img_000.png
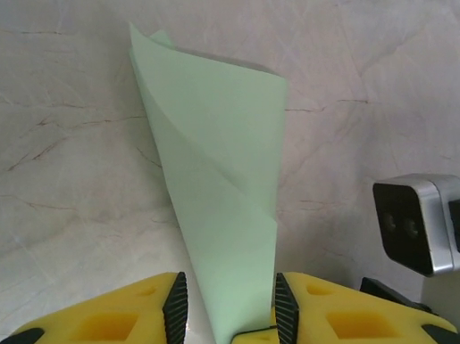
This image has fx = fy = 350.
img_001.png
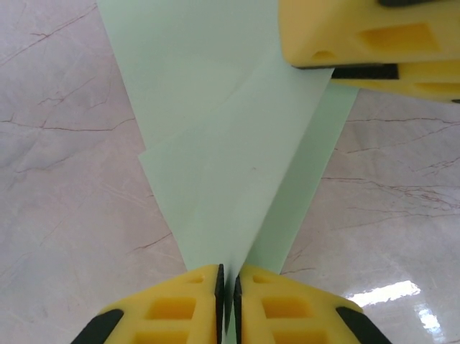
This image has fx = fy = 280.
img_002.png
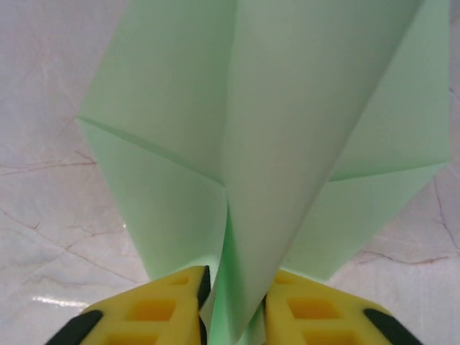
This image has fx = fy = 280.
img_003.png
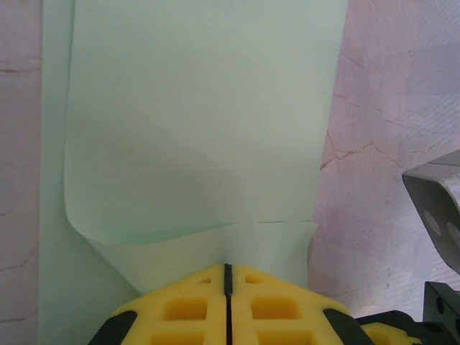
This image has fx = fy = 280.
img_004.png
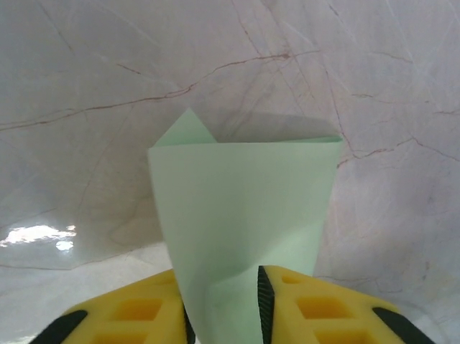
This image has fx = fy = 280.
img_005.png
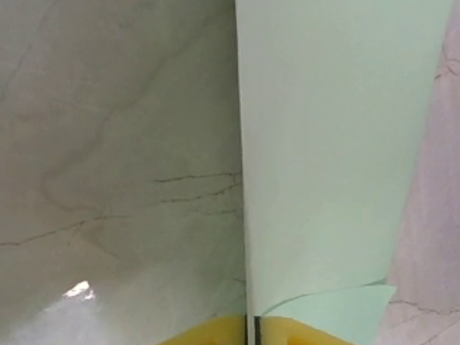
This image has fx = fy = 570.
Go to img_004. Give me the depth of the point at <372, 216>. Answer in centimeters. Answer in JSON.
{"answer_cm": 14.5}
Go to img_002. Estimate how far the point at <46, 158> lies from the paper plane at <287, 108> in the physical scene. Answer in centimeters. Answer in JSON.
{"answer_cm": 8.7}
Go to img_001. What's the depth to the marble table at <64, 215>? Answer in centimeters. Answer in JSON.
{"answer_cm": 11.4}
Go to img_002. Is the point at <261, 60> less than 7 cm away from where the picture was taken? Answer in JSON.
{"answer": false}
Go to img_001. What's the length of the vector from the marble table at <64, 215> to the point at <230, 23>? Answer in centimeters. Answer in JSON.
{"answer_cm": 10.3}
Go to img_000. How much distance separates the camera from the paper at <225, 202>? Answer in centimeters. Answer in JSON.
{"answer_cm": 15.3}
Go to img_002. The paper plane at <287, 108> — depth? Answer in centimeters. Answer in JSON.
{"answer_cm": 9.0}
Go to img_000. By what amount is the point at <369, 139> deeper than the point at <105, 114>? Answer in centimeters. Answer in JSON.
{"answer_cm": 7.8}
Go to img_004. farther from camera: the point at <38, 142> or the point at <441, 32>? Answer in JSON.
{"answer": "point at <441, 32>"}
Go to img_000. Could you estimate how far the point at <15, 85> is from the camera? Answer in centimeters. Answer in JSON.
{"answer_cm": 11.8}
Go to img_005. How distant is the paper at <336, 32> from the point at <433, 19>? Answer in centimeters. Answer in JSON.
{"answer_cm": 3.2}
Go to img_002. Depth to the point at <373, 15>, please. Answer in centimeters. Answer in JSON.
{"answer_cm": 8.2}
